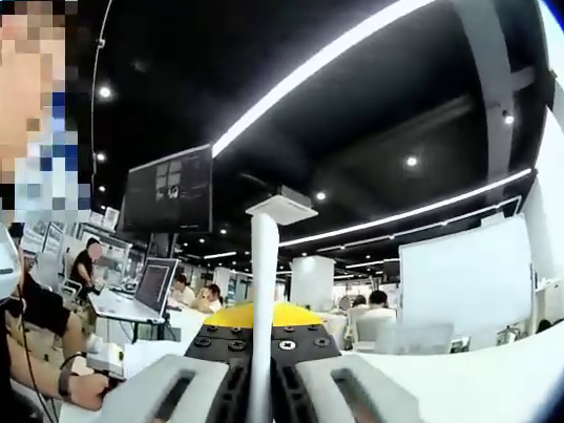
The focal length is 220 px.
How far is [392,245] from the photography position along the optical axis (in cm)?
563.6

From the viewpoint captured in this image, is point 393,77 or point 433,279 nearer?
point 433,279

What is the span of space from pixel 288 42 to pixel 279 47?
98 mm

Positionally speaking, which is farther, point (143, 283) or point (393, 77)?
point (393, 77)

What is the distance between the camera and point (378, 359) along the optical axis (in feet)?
2.580

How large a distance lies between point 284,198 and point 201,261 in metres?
3.158

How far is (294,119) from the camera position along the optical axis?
2.434 m

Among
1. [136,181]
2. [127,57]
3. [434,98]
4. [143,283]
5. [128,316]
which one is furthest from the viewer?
[434,98]

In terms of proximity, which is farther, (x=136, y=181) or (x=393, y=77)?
(x=393, y=77)

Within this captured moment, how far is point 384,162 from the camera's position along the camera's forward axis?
2.912 meters

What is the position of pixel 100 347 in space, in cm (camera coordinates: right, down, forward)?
(-31.6, 25.4, 23.6)

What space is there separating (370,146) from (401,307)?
220.0 cm

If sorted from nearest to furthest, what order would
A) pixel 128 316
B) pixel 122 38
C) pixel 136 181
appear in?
pixel 128 316
pixel 136 181
pixel 122 38

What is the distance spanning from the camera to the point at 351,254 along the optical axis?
5913 mm

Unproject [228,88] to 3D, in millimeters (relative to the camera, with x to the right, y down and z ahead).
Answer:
(-551, -1315, 2052)

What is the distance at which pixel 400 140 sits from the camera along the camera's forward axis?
2497 millimetres

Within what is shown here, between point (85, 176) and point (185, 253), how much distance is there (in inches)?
121.19

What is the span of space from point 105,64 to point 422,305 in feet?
11.726

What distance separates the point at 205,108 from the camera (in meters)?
2.288

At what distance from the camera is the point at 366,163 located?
2988 millimetres

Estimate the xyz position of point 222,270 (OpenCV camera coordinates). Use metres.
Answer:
(-1.509, 1.519, 5.379)

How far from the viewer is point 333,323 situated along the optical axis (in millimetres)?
3296

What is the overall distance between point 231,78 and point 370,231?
455.4 centimetres
